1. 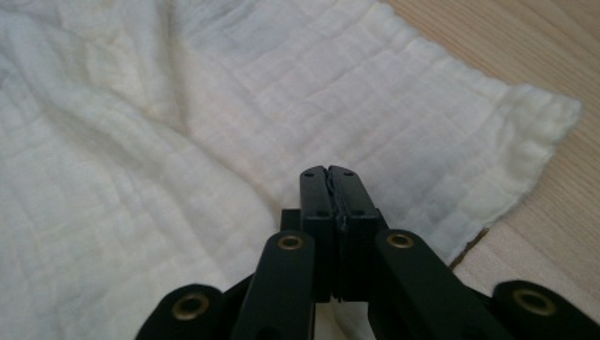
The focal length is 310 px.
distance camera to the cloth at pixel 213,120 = 5 in
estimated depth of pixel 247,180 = 5 in
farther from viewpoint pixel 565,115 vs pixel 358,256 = Pixel 565,115
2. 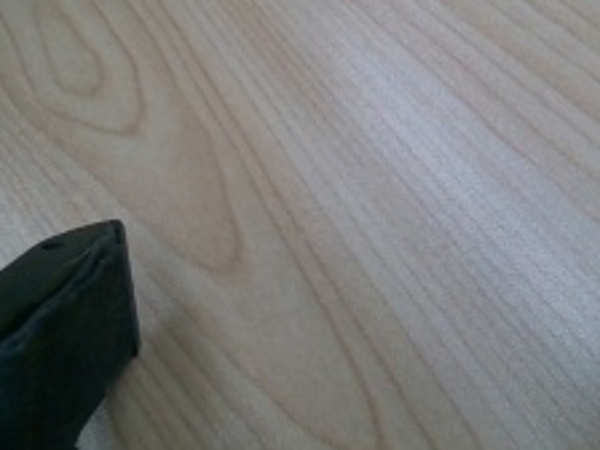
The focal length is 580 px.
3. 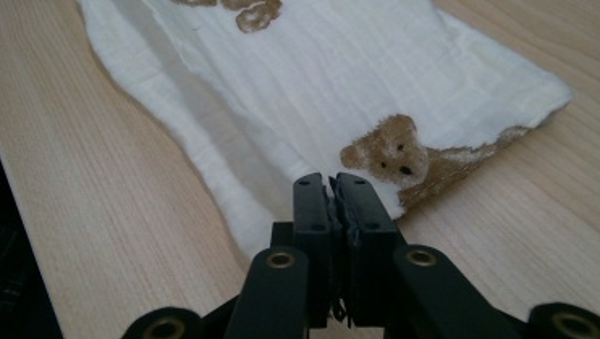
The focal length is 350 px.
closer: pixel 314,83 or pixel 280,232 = Pixel 280,232
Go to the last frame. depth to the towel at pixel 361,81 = 7 in
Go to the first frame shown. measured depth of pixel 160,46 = 6 in
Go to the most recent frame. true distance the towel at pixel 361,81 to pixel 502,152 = 3 in
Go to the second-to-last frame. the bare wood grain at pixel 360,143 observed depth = 4 in
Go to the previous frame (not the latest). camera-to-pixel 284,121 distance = 5 in
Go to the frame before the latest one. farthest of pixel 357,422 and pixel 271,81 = Pixel 271,81
